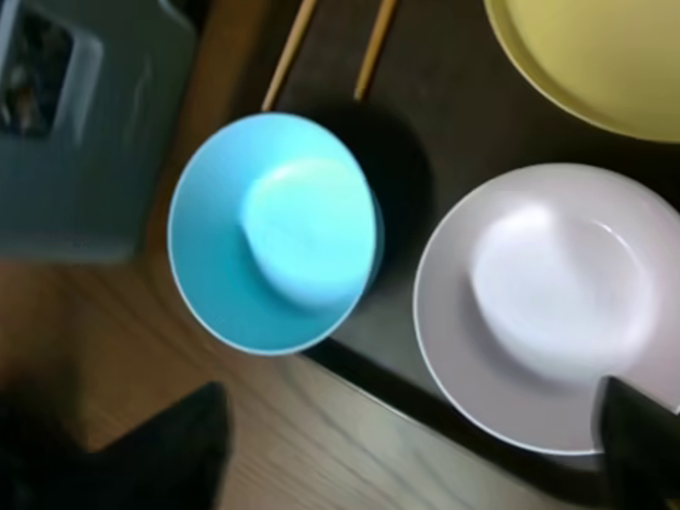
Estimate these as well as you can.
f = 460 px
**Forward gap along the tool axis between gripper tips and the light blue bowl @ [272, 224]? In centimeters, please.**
18.6

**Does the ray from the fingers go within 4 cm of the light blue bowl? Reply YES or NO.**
NO

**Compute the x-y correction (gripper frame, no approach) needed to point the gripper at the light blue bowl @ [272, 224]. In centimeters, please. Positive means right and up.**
[-7.9, -2.9]

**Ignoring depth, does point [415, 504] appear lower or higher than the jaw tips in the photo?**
lower

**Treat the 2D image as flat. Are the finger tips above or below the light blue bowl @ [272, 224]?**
below

